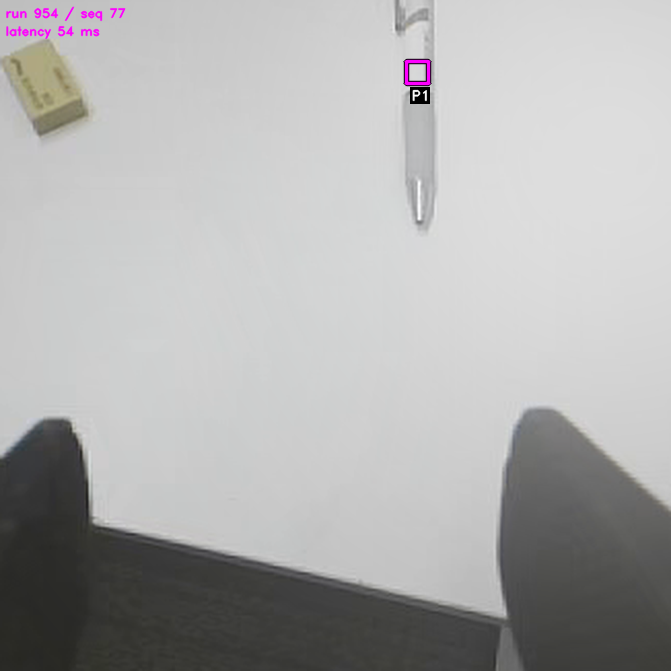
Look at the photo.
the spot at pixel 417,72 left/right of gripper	Right.
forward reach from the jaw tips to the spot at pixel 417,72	11.4 inches.
